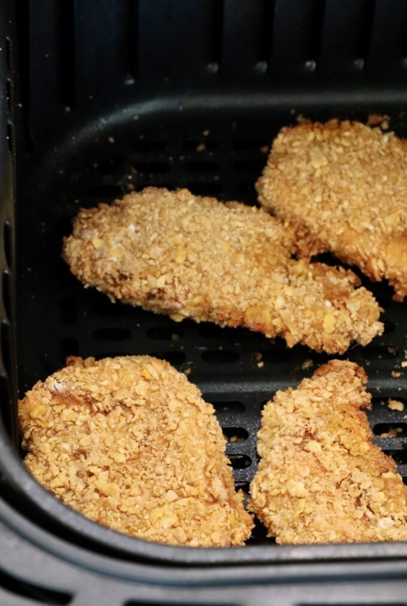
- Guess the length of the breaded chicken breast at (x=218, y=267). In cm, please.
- Roughly 13.0 cm at its longest.
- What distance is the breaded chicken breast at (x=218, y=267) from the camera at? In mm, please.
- Close to 484 mm.
